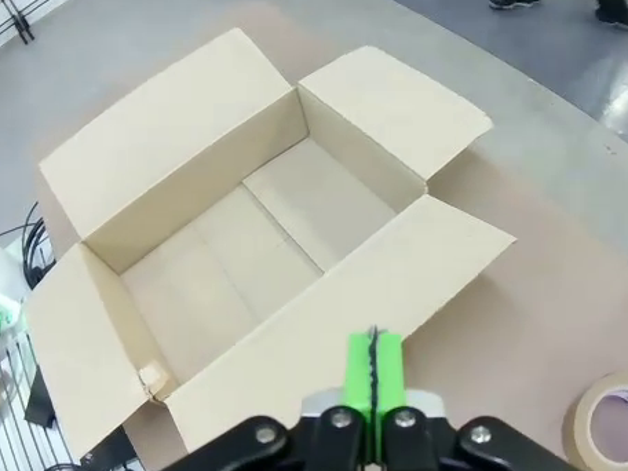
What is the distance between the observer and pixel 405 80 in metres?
0.586

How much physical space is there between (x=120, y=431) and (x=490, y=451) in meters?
0.716

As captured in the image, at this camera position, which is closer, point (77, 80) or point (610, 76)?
point (610, 76)

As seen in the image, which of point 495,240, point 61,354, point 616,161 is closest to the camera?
point 495,240

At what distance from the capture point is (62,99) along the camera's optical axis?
2540mm

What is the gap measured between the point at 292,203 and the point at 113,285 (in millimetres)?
262

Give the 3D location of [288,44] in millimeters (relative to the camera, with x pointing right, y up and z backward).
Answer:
(-50, 352, -862)

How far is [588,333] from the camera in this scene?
481 mm

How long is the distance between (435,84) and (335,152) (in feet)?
0.572

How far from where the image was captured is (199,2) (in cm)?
279.2

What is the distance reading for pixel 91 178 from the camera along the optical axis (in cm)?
59.2

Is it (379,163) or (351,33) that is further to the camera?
(351,33)

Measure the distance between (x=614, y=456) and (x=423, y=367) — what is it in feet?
0.772

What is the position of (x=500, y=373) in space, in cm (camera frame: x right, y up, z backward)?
(19.8, -15.0, -48.5)

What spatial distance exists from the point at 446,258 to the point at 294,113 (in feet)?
1.061

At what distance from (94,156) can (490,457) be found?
0.619 metres

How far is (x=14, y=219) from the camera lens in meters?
2.082

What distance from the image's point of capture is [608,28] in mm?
1991

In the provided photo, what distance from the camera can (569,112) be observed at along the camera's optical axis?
1751 millimetres

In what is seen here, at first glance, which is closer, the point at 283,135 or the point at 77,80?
the point at 283,135

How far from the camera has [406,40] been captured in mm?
2165

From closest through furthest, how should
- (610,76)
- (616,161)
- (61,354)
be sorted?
(61,354)
(616,161)
(610,76)

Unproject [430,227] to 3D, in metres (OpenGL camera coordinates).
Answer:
(0.116, 0.007, -0.481)
